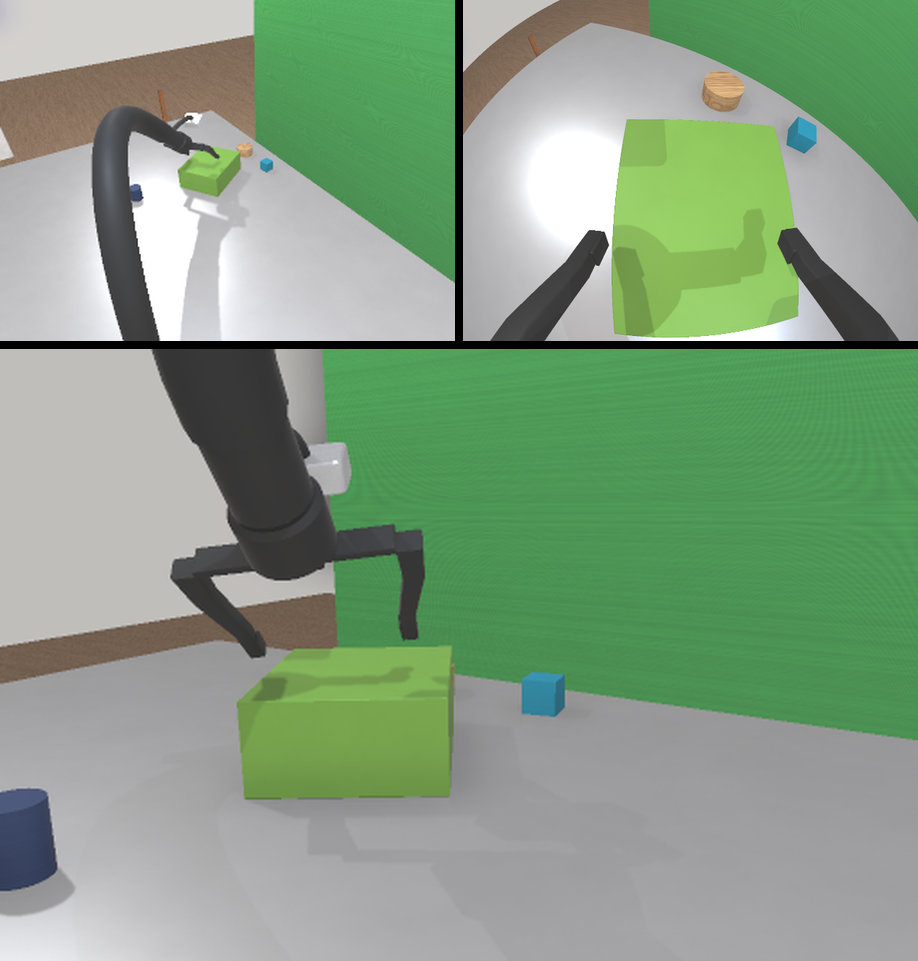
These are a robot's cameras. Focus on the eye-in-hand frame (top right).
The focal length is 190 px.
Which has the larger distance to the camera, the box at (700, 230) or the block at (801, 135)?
the block
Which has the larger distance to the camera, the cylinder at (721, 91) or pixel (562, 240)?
the cylinder at (721, 91)
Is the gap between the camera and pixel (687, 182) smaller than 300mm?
yes
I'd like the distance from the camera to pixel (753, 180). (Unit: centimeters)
roughly 14.6cm
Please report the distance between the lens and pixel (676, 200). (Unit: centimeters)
roughly 13.5cm
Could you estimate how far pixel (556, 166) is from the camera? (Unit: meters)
roughly 0.205m
